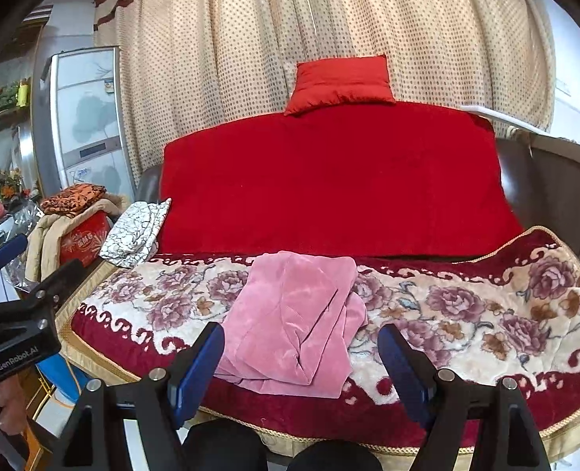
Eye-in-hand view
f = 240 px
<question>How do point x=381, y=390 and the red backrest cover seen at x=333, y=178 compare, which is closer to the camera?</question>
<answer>Point x=381, y=390</answer>
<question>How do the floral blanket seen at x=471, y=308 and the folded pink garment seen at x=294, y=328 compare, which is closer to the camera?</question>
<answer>The folded pink garment</answer>
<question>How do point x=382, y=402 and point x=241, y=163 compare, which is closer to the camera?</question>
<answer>Point x=382, y=402</answer>
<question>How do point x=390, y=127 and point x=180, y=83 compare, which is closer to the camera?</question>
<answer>Point x=390, y=127</answer>
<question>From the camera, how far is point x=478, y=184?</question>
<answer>583 millimetres</answer>
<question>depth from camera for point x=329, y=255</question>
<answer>694 millimetres</answer>
